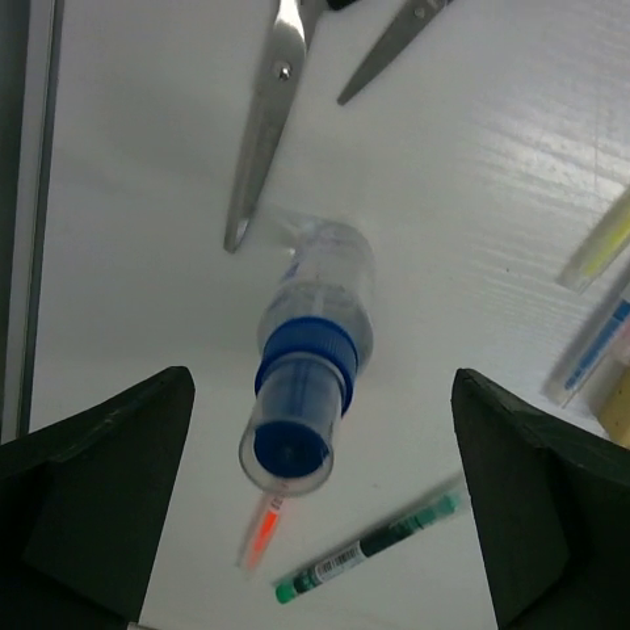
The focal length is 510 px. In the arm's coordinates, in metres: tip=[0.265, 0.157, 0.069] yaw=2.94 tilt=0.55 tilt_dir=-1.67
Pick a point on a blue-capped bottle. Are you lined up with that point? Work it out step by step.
Blue-capped bottle: pixel (314, 328)
Going straight down, the gripper lands at: (319, 377)
Offset right in the picture: about 0.002 m
Offset up in the picture: about 0.024 m
Picture right, in the arm's axes = (cos(yaw), sin(yaw)) = (cos(2.94), sin(2.94)) = (-0.980, 0.200)
Picture up, in the arm's axes = (-sin(yaw), cos(yaw)) = (-0.200, -0.980)
Move = offset right * picture right + offset up * picture up = 0.002 * (-0.980, 0.200) + 0.024 * (-0.200, -0.980) = (-0.007, -0.023) m
New position = tip + move = (0.265, 0.157) + (-0.007, -0.023) = (0.258, 0.134) m
Length of the move = sqrt((-0.007)^2 + (-0.023)^2) = 0.024 m
Lined up (within 0.02 m)? 0.024 >= 0.02, so no
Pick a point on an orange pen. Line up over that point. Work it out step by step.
Orange pen: pixel (260, 536)
Going straight down, the gripper lands at: (319, 377)
Offset right in the picture: about -0.042 m
Offset up in the picture: about -0.130 m
Picture right, in the arm's axes = (cos(yaw), sin(yaw)) = (cos(2.94), sin(2.94)) = (-0.980, 0.200)
Picture up, in the arm's axes = (-sin(yaw), cos(yaw)) = (-0.200, -0.980)
Move = offset right * picture right + offset up * picture up = -0.042 * (-0.980, 0.200) + (-0.130) * (-0.200, -0.980) = (0.067, 0.119) m
New position = tip + move = (0.265, 0.157) + (0.067, 0.119) = (0.332, 0.276) m
Length of the move = sqrt(0.067^2 + 0.119^2) = 0.137 m
Already lined up (within 0.02 m)? 0.137 >= 0.02, so no
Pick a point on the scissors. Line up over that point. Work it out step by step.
Scissors: pixel (260, 131)
Going straight down, the gripper lands at: (319, 377)
Offset right in the picture: about -0.027 m
Offset up in the picture: about 0.069 m
Picture right, in the arm's axes = (cos(yaw), sin(yaw)) = (cos(2.94), sin(2.94)) = (-0.980, 0.200)
Picture up, in the arm's axes = (-sin(yaw), cos(yaw)) = (-0.200, -0.980)
Move = offset right * picture right + offset up * picture up = -0.027 * (-0.980, 0.200) + 0.069 * (-0.200, -0.980) = (0.013, -0.073) m
New position = tip + move = (0.265, 0.157) + (0.013, -0.073) = (0.278, 0.084) m
Length of the move = sqrt(0.013^2 + (-0.073)^2) = 0.074 m
Already lined up (within 0.02 m)? 0.074 >= 0.02, so no
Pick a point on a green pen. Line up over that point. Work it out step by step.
Green pen: pixel (385, 536)
Going straight down, the gripper lands at: (319, 377)
Offset right in the picture: about 0.024 m
Offset up in the picture: about -0.122 m
Picture right, in the arm's axes = (cos(yaw), sin(yaw)) = (cos(2.94), sin(2.94)) = (-0.980, 0.200)
Picture up, in the arm's axes = (-sin(yaw), cos(yaw)) = (-0.200, -0.980)
Move = offset right * picture right + offset up * picture up = 0.024 * (-0.980, 0.200) + (-0.122) * (-0.200, -0.980) = (0.001, 0.124) m
New position = tip + move = (0.265, 0.157) + (0.001, 0.124) = (0.266, 0.281) m
Length of the move = sqrt(0.001^2 + 0.124^2) = 0.124 m
Already lined up (within 0.02 m)? 0.124 >= 0.02, so no
